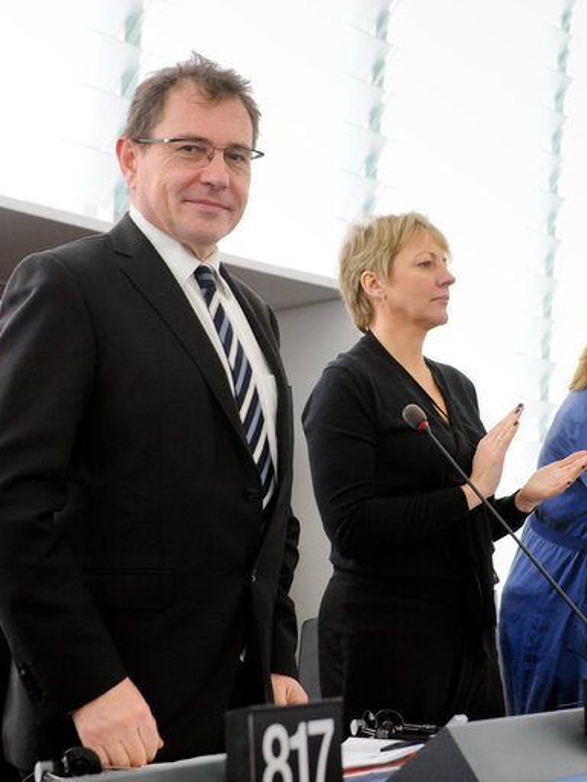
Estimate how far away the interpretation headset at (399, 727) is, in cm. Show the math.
Edge pixels: (350, 722), (439, 728)
True size ≈ 10.9 cm
Apparent size = √((439 − 350)² + (728 − 722)²) = 89 px
Focal length ≈ 1200 px
Distance from the camera = focal length × true size ÷ apparent size = 1200 × 10.9 ÷ 89 = 147.0 cm
